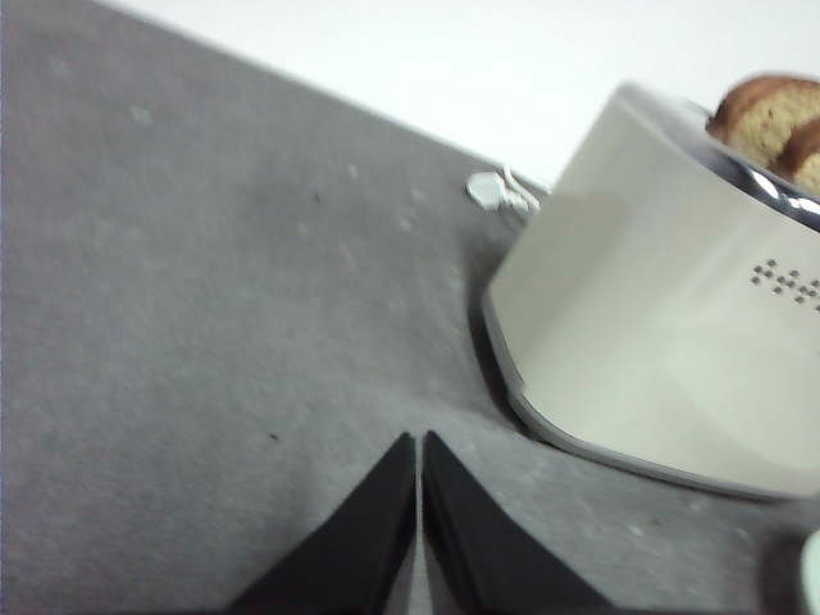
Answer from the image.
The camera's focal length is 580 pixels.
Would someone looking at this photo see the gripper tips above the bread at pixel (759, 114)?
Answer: No.
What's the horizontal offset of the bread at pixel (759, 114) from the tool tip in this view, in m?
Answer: Right by 0.187m.
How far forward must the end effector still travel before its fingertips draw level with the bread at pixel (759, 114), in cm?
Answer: 23.5cm.
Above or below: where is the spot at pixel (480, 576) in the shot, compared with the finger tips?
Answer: Below.
